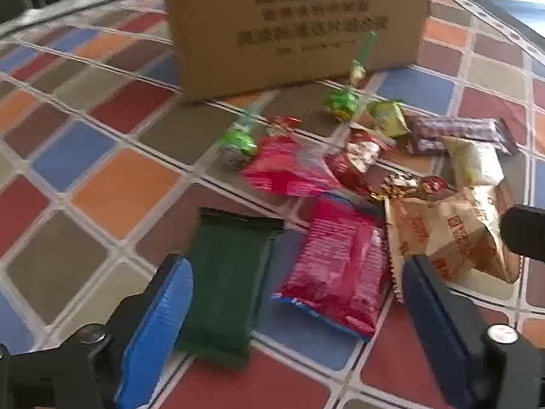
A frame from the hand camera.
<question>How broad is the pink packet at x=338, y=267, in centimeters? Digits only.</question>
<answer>4.8</answer>
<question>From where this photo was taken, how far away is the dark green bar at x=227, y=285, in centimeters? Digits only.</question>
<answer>19.0</answer>
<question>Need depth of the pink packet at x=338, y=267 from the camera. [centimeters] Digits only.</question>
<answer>18.9</answer>
